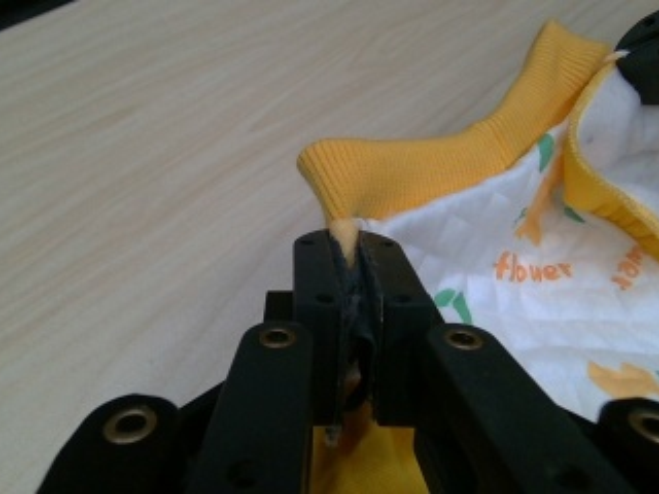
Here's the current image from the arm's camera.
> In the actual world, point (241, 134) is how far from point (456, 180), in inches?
Straight line: 5.7in.
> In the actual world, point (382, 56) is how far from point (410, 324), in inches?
Straight line: 9.1in.
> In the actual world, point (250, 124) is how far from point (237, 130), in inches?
Straight line: 0.3in.
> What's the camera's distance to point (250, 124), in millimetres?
It's about 234mm away.
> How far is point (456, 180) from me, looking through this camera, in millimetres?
Point (456, 180) sits about 115mm away.
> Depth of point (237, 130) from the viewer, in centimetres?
I'd say 23.1cm.
